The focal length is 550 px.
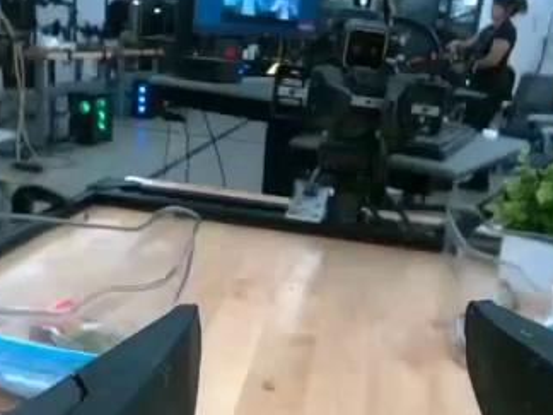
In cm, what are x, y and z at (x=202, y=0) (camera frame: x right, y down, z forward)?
(-16.7, -46.5, 125.7)

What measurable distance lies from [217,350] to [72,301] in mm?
151

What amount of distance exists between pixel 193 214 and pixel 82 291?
27.4 centimetres

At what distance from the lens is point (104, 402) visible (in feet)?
0.215

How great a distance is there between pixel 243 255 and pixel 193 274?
0.279 ft

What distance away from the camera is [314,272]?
2.149 ft

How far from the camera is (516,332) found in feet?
0.286

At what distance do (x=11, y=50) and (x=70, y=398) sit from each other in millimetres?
4705

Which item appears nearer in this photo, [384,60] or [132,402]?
[132,402]

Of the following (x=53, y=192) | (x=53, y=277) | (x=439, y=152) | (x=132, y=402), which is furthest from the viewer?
(x=439, y=152)

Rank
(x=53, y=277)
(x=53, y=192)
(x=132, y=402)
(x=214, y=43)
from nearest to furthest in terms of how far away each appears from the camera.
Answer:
(x=132, y=402)
(x=53, y=277)
(x=53, y=192)
(x=214, y=43)

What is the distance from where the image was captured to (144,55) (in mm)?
4902

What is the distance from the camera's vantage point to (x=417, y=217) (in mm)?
846

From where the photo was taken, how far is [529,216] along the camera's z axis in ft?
2.041

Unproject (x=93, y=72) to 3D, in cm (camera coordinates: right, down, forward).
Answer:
(-158.8, -116.5, 481.4)

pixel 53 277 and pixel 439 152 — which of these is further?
pixel 439 152

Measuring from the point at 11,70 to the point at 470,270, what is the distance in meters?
4.335

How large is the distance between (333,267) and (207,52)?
813mm

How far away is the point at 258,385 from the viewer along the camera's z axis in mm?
424

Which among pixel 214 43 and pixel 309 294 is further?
pixel 214 43

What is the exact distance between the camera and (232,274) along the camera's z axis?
62.6 centimetres

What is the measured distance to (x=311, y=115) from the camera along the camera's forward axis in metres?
0.589

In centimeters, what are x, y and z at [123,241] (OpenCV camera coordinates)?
(-19.0, 4.3, 68.8)
